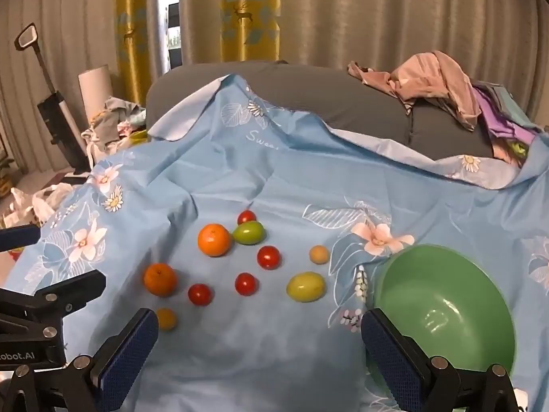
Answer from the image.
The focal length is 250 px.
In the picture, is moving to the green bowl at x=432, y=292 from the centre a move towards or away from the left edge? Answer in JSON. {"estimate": "away from"}
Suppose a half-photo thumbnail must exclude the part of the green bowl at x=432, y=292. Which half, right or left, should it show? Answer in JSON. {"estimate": "left"}
